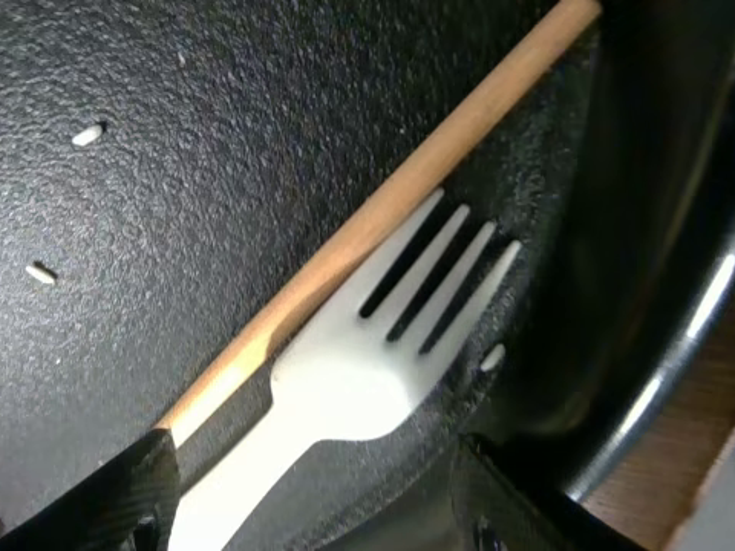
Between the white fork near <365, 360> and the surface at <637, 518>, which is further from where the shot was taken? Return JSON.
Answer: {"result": "surface at <637, 518>"}
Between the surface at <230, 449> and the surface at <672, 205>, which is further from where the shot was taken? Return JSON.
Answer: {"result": "surface at <230, 449>"}
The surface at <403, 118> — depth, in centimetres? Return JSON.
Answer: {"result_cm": 7.7}
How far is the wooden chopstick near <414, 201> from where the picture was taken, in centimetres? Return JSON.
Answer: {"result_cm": 8.3}
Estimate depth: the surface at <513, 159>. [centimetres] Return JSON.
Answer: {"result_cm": 8.2}
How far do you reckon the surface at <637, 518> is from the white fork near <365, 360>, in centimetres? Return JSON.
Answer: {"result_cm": 7.8}
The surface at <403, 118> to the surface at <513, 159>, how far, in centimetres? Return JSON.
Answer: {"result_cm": 1.9}
